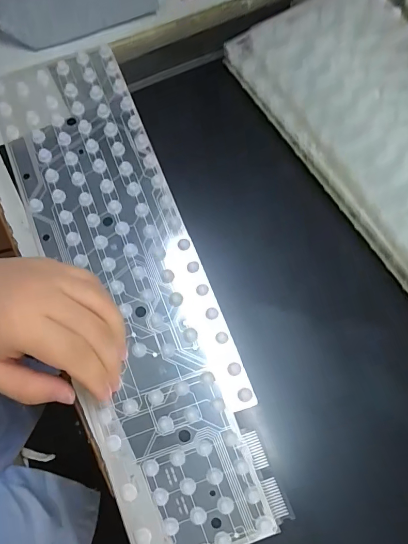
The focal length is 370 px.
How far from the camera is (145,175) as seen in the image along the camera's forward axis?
0.305m

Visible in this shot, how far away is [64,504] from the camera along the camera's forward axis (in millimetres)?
350

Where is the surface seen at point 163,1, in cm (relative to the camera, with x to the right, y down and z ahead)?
(-4.3, -24.0, 38.0)

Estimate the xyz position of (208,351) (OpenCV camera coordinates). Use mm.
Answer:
(1, 58, 258)

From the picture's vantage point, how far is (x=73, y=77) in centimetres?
33.3

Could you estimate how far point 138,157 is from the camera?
0.309m

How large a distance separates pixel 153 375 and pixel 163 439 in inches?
1.73

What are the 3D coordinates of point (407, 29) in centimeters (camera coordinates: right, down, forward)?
(15.6, -18.7, 36.4)

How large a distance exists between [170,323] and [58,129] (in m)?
0.186

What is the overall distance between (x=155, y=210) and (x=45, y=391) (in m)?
0.160

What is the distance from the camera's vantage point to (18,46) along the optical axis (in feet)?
1.104

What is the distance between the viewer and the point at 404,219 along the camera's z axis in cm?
29.9

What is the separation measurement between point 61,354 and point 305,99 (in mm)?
265

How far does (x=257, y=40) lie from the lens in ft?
1.117

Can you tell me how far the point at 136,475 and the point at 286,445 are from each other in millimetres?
110

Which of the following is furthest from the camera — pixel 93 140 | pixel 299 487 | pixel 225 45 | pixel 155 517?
pixel 225 45

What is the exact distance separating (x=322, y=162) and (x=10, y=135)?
25.0 cm

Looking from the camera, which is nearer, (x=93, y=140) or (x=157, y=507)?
(x=157, y=507)

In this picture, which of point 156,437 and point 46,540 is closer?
point 156,437

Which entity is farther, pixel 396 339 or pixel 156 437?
pixel 396 339

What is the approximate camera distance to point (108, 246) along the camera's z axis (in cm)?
27.7

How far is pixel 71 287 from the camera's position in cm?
22.0

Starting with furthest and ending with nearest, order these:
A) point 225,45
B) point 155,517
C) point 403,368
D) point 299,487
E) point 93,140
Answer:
point 225,45
point 93,140
point 403,368
point 299,487
point 155,517
